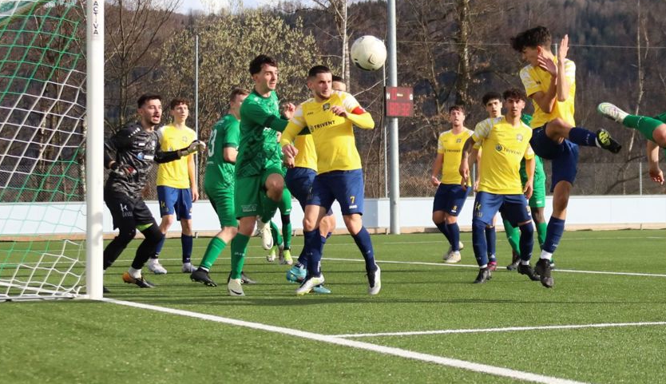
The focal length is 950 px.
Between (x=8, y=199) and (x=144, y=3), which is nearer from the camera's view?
(x=8, y=199)

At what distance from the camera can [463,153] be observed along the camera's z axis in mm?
11090

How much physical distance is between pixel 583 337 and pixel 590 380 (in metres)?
1.27

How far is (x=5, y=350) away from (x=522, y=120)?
23.1ft

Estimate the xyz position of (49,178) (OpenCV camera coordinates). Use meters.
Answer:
(-4.41, -0.21, 14.69)

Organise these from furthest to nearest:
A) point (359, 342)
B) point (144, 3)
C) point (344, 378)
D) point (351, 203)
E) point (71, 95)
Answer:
point (144, 3)
point (71, 95)
point (351, 203)
point (359, 342)
point (344, 378)

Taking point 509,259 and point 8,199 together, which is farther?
point 8,199

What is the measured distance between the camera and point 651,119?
677cm

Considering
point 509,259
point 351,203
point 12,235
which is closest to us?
point 351,203

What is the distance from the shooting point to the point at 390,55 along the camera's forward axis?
68.9 feet

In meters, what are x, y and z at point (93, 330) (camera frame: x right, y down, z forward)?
(-1.32, 0.77, 5.22)

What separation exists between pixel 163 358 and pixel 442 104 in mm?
32402

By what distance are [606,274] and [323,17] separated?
24850mm

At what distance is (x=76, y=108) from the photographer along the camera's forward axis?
29.5 feet

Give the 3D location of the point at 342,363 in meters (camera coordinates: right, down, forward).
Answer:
(0.04, 0.76, 4.23)

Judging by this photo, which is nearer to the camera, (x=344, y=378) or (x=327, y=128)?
(x=344, y=378)

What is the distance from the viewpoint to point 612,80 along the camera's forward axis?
43.0 m

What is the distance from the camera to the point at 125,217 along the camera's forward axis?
837 centimetres

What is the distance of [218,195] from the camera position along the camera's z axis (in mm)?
9706

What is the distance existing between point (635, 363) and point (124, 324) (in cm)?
284

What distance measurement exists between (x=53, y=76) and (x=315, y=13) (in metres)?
23.6

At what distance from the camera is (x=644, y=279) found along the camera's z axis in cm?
891

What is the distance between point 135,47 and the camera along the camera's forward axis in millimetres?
30234
